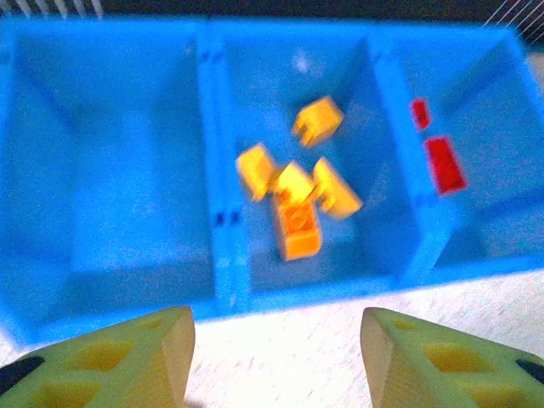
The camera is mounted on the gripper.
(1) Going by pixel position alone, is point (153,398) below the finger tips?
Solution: Yes.
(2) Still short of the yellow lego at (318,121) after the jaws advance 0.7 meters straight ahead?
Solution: No.
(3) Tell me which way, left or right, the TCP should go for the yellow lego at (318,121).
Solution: right
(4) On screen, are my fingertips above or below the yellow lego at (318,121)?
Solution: Below.
